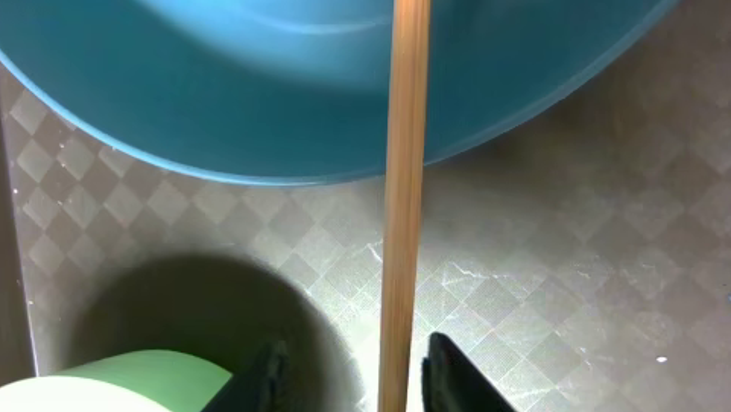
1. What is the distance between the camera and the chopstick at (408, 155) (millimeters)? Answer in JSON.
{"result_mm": 94}
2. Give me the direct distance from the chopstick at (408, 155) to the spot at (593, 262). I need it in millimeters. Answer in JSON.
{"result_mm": 82}
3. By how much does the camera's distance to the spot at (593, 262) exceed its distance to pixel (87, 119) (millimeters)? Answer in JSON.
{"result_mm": 31}
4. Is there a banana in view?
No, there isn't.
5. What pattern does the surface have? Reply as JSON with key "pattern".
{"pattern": "checkered"}
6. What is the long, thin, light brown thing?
A wooden stick, likely a chopstick
